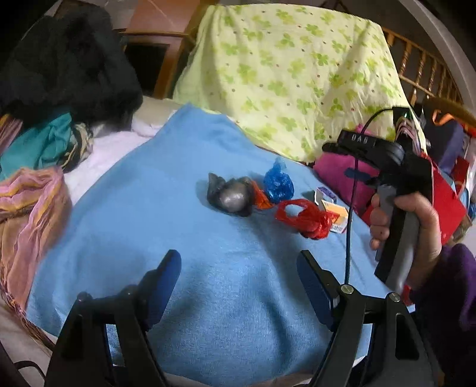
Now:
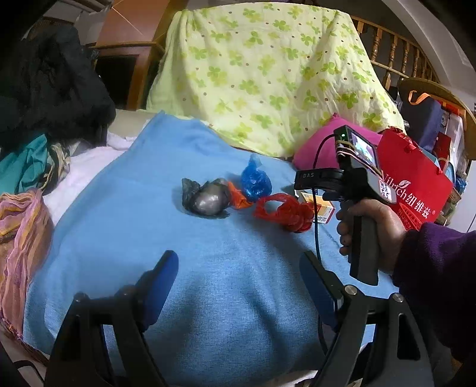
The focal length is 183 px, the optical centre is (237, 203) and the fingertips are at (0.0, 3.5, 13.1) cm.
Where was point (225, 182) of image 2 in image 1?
[249, 181]
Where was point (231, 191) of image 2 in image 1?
[255, 191]
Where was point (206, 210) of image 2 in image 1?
[230, 207]
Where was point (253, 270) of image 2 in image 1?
[269, 271]
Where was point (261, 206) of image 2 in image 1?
[282, 209]
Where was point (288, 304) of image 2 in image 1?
[299, 308]
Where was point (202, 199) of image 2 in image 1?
[227, 196]
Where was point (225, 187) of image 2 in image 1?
[250, 186]
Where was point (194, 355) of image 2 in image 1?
[203, 348]
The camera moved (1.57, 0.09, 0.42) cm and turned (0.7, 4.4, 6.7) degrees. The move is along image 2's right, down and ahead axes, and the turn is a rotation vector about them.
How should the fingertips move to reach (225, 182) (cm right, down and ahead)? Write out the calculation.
In image 1: (249, 181)
Lens distortion: small
With the camera's turn undone = (249, 181) rotated by (-0.7, -4.4, -6.7) degrees = (232, 183)
Parallax in x = 232 - 225 = 7 px, too small to triangulate
Depth by eye ≈ 36.3 cm
Right of the camera = (x - centre x) · depth / focal length = (225 - 237) · 36.3 / 183 = -2.4 cm
Down from the camera = (y - centre y) · depth / focal length = (182 - 203) · 36.3 / 183 = -4.2 cm
Offset = (right, down, depth) - fingertips = (-2.4, -4.2, 36.3) - (0.0, 3.5, 13.1) = (-2.4, -7.7, 23.2) cm
Is that point where the fingertips would close? no
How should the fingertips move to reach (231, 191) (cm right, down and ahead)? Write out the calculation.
In image 1: (255, 191)
Lens distortion: small
With the camera's turn undone = (255, 191) rotated by (-0.7, -4.4, -6.7) degrees = (240, 192)
Parallax in x = 240 - 231 = 9 px, too small to triangulate
Depth by eye ≈ 37.9 cm
Right of the camera = (x - centre x) · depth / focal length = (231 - 237) · 37.9 / 183 = -1.2 cm
Down from the camera = (y - centre y) · depth / focal length = (191 - 203) · 37.9 / 183 = -2.5 cm
Offset = (right, down, depth) - fingertips = (-1.2, -2.5, 37.9) - (0.0, 3.5, 13.1) = (-1.2, -6.0, 24.8) cm
Is that point where the fingertips would close? no
